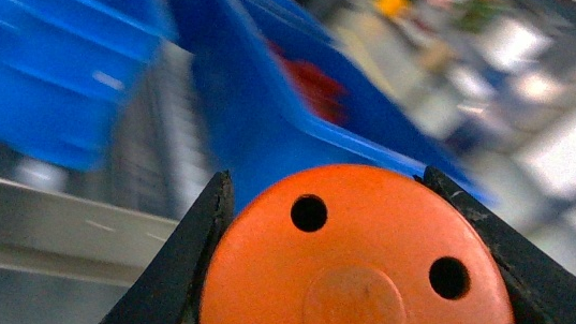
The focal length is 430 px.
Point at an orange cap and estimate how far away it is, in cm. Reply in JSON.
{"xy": [349, 264], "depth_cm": 6.4}
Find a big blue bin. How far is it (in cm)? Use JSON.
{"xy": [41, 23], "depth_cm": 29.2}
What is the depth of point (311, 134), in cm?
38.9
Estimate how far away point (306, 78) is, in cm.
77.8
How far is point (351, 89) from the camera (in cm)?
80.7
